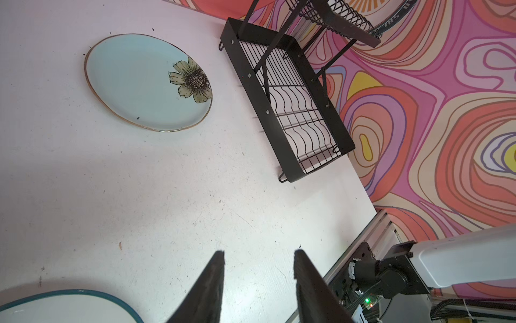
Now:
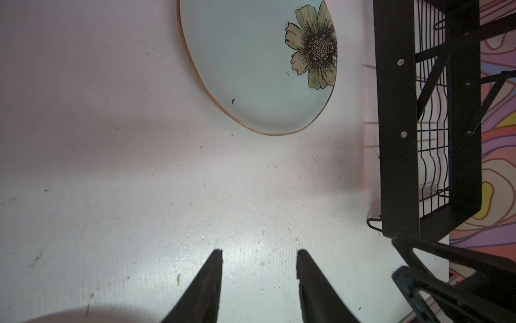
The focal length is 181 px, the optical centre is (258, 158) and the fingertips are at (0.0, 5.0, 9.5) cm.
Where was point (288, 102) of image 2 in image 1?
[182, 113]
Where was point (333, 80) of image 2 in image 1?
[210, 95]
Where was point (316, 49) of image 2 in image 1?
[194, 82]
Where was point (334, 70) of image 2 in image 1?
[210, 89]
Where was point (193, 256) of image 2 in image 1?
[130, 226]
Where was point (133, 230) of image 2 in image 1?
[74, 215]
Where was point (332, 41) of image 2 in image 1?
[203, 75]
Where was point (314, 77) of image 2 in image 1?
[198, 97]
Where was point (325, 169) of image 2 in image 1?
[229, 151]
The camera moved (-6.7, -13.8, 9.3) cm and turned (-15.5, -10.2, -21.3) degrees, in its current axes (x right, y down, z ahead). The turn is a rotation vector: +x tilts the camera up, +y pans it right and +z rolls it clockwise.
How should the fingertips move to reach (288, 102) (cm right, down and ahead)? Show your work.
Match in image 1: (182, 113)
Lens distortion: small
Without the rotation = (182, 113) rotated by (15.5, 10.2, 21.3) degrees = (242, 39)
Disparity in y = 39 - 102 = -63 px
Pixels from centre = 39 - 158 = -119 px
Depth = (focal length * move down - pixels from centre * move ahead) / disparity = (181 * (-13.8) - (-119) * 9.3) / (-63) = (-2497.8 - (-1106.7)) / (-63) = -1391.1 / (-63) = 22.1 cm
Right of the camera ~ 3.6 cm
Down from the camera ~ -6.5 cm
Offset = (right, down, depth) - fingertips = (3.6, -6.5, 22.1) - (0.0, 5.0, 9.5) = (3.6, -11.5, 12.6) cm
Between the fingers? no
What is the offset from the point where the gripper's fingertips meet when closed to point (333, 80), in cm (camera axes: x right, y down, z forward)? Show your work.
Match in image 1: (210, 95)
Lens distortion: small
Without the rotation = (210, 95) rotated by (15.5, 10.2, 21.3) degrees = (277, 26)
Disparity in x = 277 - 333 = -56 px
Pixels from centre = 277 - 258 = 19 px
Depth = (focal length * move right - pixels from centre * move ahead) / disparity = (181 * (-6.7) - 19 * 9.3) / (-56) = (-1212.7 - 176.7) / (-56) = -1389.4 / (-56) = 24.8 cm
Right of the camera ~ 10.2 cm
Down from the camera ~ -10.1 cm
Offset = (right, down, depth) - fingertips = (10.2, -10.1, 24.8) - (0.0, 5.0, 9.5) = (10.2, -15.1, 15.3) cm
Between the fingers? no
